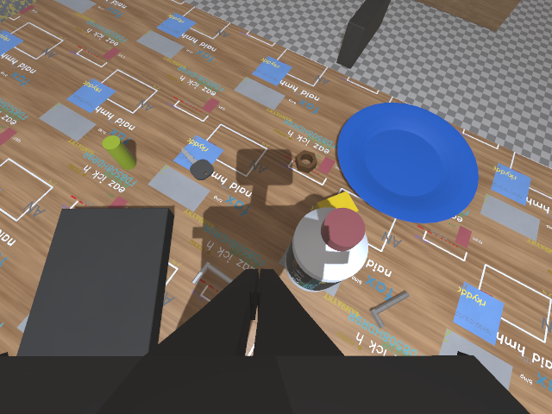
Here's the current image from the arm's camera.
Of the nut at x=308, y=157 and the box at x=101, y=285, the one in front from the camera's view is the box.
The block at x=338, y=202 lies at a distance from the cylinder at x=119, y=152 of about 26.9 cm.
The distance between the lens and the block at x=338, y=202 is 32.7 cm.
In this image, the depth of the bottle at x=326, y=248 is roughly 20.5 cm.
How much farther the surface at x=188, y=111 is than the hex key at x=214, y=271 from the camera: 9.3 cm.
Out of the cylinder at x=119, y=152 and the surface at x=336, y=27, the one further from the camera is the surface at x=336, y=27.
Relative to the camera, the surface at x=348, y=203 sits at a depth of 32.7 cm.
